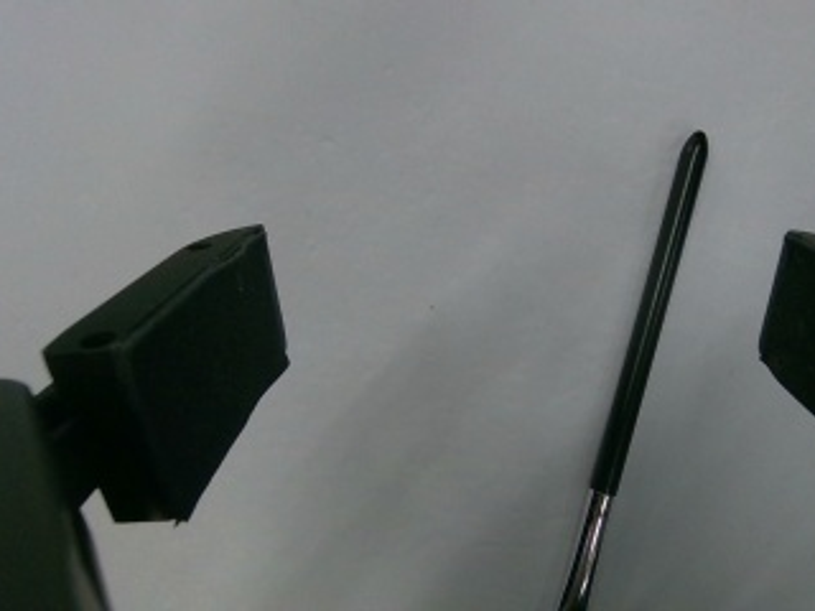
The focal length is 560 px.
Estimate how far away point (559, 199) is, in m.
0.158
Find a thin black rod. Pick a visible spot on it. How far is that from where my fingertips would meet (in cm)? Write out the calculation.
Where the fingertips would meet: pixel (516, 281), depth ≈ 10.8 cm
Thin black rod: pixel (696, 148), depth ≈ 15.4 cm
Forward = object depth - fingertip depth = 15.4 - 10.8 = 4.6 cm
Right of the fingertips ≈ 5.2 cm
Down from the fingertips ≈ -3.9 cm
Straight-line distance = √(forward² + right² + down²) = √(4.6² + 5.2² + (-3.9)²) = 8.0 cm
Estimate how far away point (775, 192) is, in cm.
15.4
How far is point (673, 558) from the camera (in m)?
0.152
